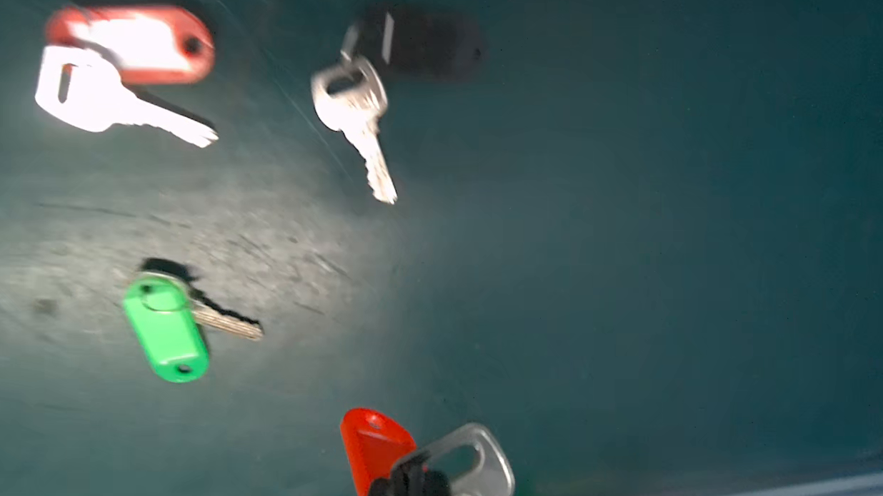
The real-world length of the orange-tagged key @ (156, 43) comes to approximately 45 mm.
